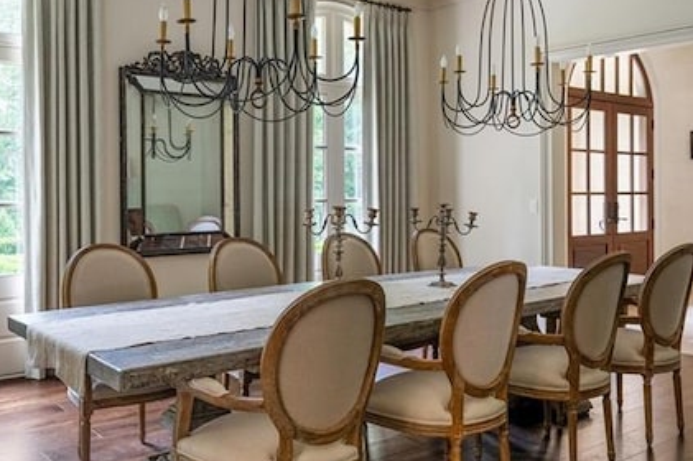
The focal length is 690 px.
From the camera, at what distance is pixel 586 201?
6.64 meters

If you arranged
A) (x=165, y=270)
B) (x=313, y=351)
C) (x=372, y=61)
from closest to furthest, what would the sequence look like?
(x=313, y=351)
(x=165, y=270)
(x=372, y=61)

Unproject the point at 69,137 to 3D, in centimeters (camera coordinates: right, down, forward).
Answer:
(-184, -62, 454)

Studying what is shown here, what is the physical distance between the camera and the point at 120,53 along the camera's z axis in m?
4.85

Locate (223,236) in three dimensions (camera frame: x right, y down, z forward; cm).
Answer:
(-96, 4, 534)

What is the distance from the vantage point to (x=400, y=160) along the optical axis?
21.3 feet

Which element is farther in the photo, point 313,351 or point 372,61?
point 372,61

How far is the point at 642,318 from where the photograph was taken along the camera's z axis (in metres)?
3.29

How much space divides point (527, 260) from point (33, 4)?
434 cm

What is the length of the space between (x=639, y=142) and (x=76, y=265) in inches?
251

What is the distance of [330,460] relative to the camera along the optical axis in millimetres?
2175

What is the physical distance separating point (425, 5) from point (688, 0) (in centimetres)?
254

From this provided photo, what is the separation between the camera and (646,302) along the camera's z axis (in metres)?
3.26

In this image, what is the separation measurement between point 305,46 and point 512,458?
3.45 meters

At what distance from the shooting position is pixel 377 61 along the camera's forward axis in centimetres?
631

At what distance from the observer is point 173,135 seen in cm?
506

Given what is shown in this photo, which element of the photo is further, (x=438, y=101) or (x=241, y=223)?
(x=438, y=101)

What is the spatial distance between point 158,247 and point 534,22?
3543mm

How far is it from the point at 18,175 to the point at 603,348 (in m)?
3.70

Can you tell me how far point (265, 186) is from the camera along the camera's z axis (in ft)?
18.1

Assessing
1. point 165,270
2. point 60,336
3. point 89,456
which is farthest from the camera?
point 165,270

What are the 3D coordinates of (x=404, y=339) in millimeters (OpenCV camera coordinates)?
(230, 438, 2806)

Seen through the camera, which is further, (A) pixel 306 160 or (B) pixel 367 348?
(A) pixel 306 160
